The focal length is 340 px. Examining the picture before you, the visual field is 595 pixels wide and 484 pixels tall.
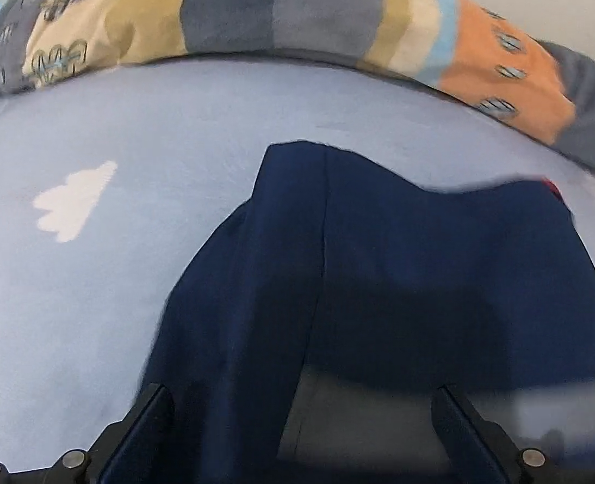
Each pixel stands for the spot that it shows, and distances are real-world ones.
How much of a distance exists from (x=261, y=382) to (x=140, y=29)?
1.441ft

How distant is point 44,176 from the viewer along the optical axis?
0.241 meters

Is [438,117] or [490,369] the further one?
[438,117]

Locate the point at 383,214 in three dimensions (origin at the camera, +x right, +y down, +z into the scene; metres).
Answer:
(0.038, -0.013, 0.148)

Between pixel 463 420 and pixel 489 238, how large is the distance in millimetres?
99

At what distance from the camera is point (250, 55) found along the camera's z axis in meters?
0.386

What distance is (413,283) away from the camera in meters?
0.131

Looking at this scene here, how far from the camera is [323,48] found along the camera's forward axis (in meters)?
0.343

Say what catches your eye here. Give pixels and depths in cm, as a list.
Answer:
- long patchwork bolster [306,20]: 31.4 cm

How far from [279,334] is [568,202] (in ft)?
1.183

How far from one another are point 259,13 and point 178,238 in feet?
0.921

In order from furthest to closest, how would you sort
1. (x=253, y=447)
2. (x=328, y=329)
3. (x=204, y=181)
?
(x=204, y=181), (x=328, y=329), (x=253, y=447)

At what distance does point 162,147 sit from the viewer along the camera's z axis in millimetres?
261

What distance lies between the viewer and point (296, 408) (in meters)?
0.105

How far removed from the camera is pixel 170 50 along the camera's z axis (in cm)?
36.1

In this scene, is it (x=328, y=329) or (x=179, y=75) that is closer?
(x=328, y=329)

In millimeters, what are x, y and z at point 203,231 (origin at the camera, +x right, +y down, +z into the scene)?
(-59, -7, 206)

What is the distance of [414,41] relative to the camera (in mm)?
311
